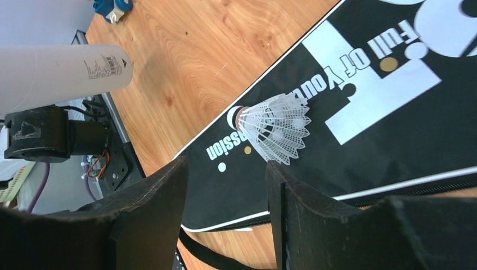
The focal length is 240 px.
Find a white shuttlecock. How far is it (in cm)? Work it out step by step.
Position in the image: (272, 122)
Edges: (252, 145), (298, 98)
Size in pixels = √((298 − 252)² + (145 − 98)²) = 66 px
Real size ≈ 6.3 cm
Depth = focal length × real size ÷ size in pixels = 240 × 6.3 ÷ 66 = 22.9 cm
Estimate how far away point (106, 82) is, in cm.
31.1
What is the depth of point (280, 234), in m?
0.086
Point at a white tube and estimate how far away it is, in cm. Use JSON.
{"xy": [50, 74], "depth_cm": 24.9}
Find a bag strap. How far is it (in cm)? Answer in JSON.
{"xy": [209, 257], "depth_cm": 29.1}
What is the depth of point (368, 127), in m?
0.192
